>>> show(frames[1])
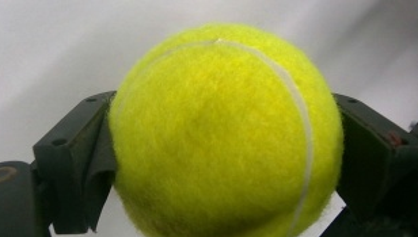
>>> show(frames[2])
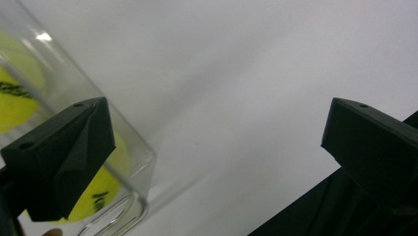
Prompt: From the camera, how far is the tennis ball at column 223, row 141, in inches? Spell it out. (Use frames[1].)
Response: Two inches

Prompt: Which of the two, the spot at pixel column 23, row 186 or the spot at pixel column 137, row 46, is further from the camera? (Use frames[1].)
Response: The spot at pixel column 137, row 46

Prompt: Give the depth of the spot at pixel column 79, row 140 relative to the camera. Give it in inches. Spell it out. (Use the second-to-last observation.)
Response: Three inches

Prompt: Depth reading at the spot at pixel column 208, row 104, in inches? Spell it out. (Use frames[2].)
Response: Seven inches

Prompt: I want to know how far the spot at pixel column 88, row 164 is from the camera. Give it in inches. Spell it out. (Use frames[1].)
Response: Three inches

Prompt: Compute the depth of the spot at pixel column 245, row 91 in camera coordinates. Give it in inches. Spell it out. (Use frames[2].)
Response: Seven inches

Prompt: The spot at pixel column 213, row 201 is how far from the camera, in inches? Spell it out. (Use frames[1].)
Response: Two inches

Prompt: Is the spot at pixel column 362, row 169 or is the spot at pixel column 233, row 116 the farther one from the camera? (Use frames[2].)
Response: The spot at pixel column 233, row 116

